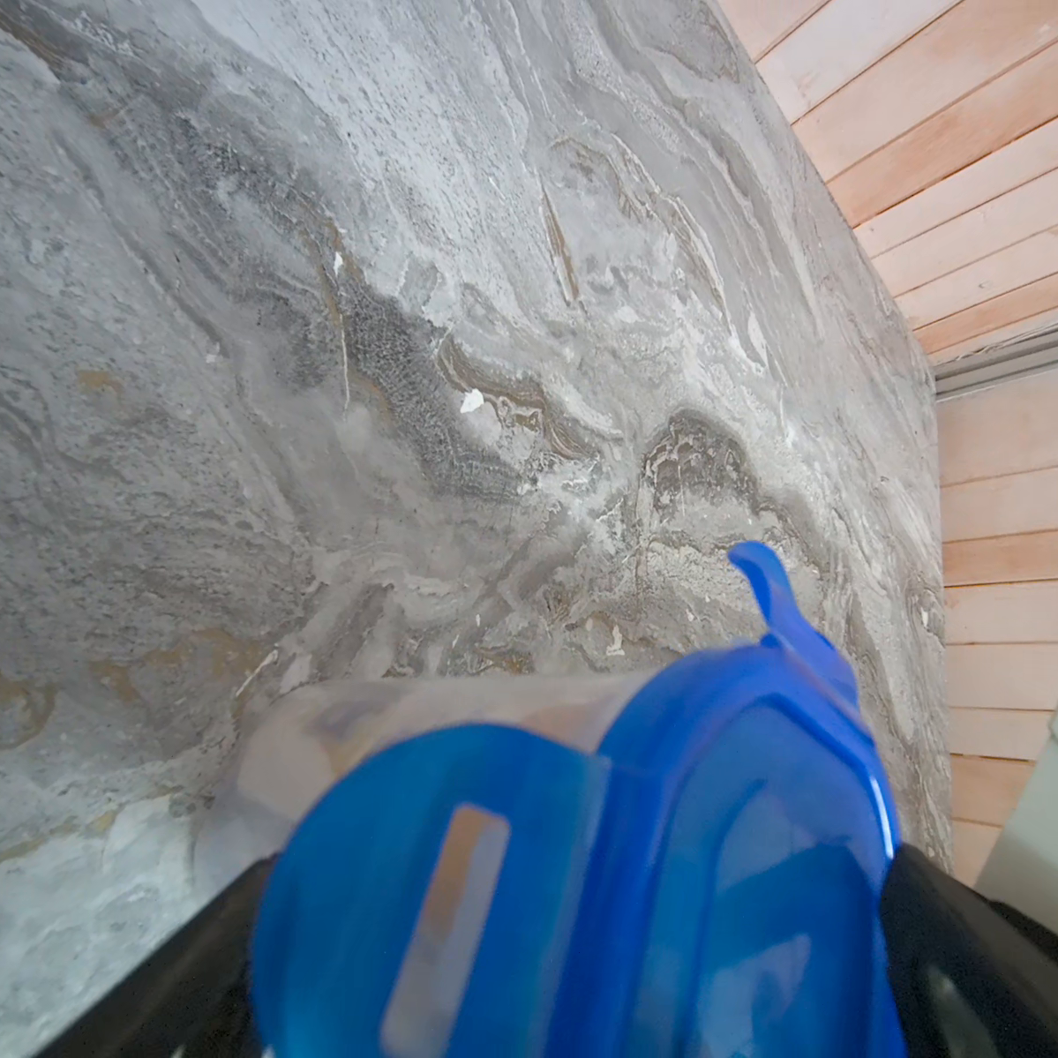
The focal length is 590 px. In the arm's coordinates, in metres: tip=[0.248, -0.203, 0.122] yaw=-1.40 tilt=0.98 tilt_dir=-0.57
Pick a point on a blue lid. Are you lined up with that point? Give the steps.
Blue lid: at (631, 923)
Spot straight below the gripper: (583, 877)
Gap right in the image ≈ -0.011 m (measured parallel to the ground, though from here the point appears right of the landing spot)
Gap up in the image ≈ 0.002 m
Image right, in the arm's axes = (cos(yaw), sin(yaw)) = (cos(-1.40), sin(-1.40)) = (0.170, -0.985)
Image up, in the arm's axes = (-sin(yaw), cos(yaw)) = (0.985, 0.170)
Move = gap right × image right + gap up × image up = -0.011 × (0.170, -0.985) + 0.002 × (0.985, 0.170) = (0.000, 0.011) m
New position = tip + move = (0.248, -0.203) + (0.000, 0.011) = (0.248, -0.192) m
Distance to move = √(0.000² + 0.011²) = 0.011 m
Lined up (within 0.02 m)? 0.011 < 0.02, so yes
